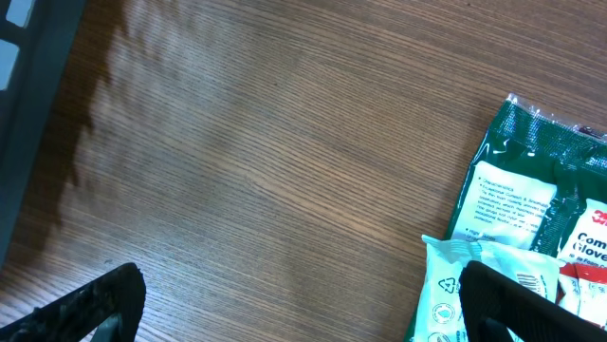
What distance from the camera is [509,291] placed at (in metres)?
0.075

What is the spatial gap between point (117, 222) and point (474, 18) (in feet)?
0.944

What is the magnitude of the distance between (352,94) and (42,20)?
0.694 ft

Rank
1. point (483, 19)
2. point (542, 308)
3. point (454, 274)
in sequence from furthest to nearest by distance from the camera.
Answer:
point (483, 19) > point (454, 274) > point (542, 308)

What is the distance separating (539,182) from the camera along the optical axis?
0.199 meters

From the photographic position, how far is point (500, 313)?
0.075 m

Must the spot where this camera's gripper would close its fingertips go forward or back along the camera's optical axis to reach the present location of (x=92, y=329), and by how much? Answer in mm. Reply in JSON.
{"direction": "back", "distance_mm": 29}

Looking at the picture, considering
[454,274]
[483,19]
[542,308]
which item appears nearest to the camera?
[542,308]

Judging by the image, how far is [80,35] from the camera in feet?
0.717

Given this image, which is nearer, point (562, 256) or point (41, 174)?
point (562, 256)

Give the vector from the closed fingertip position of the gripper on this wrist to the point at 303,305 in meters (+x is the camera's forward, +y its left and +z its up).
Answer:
(0.121, 0.000, -0.060)

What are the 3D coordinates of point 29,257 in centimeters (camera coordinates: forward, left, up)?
(22.4, 20.2, -6.3)

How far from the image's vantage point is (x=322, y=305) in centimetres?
21.6

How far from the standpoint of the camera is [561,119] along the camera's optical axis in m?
0.205

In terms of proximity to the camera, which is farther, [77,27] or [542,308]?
[77,27]

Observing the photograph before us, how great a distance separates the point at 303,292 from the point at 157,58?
194 mm

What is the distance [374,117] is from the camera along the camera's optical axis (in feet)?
0.693

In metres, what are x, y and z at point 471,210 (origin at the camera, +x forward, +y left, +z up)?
(0.202, -0.110, -0.025)

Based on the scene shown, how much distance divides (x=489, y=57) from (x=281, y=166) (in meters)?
0.160

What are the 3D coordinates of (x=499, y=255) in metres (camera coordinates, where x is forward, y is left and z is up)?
(0.187, -0.119, -0.051)

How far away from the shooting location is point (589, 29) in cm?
20.4

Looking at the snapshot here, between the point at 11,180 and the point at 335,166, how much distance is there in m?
0.232

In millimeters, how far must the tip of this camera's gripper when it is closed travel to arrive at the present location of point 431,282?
121

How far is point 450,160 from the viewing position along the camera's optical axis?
21.0cm

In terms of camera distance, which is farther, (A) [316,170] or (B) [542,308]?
(A) [316,170]

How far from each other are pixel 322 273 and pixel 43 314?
173mm

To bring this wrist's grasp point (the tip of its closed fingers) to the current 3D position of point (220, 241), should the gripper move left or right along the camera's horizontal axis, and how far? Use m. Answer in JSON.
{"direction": "left", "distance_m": 0.059}
